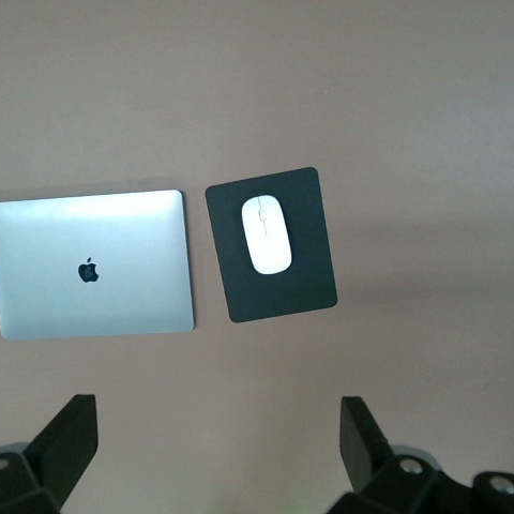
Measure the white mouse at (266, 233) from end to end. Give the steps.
Actual span ~ 11.2 cm
Endpoints: (258, 197), (275, 273)
Span in pixels = sqrt((275 - 258)**2 + (273 - 197)**2) = 78 px
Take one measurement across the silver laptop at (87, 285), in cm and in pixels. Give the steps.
Actual span ~ 21.0 cm
Endpoints: (81, 197), (91, 335)
Span in pixels = sqrt((91 - 81)**2 + (335 - 197)**2) = 138 px
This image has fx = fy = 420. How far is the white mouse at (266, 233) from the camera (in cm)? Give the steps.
Distance from the camera = focal length * actual span / span in pixels = 420 * 11.2 / 78 = 60.3 cm
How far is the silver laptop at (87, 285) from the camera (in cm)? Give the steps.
Distance from the camera = focal length * actual span / span in pixels = 420 * 21.0 / 138 = 63.9 cm
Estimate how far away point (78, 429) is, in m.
0.135
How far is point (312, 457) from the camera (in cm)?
67.1
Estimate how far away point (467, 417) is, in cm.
65.0
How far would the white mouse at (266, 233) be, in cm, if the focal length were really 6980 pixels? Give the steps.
Distance from the camera = focal length * actual span / span in pixels = 6980 * 11.2 / 78 = 1002.3 cm
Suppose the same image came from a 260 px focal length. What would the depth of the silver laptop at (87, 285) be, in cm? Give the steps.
Distance from the camera = focal length * actual span / span in pixels = 260 * 21.0 / 138 = 39.6 cm
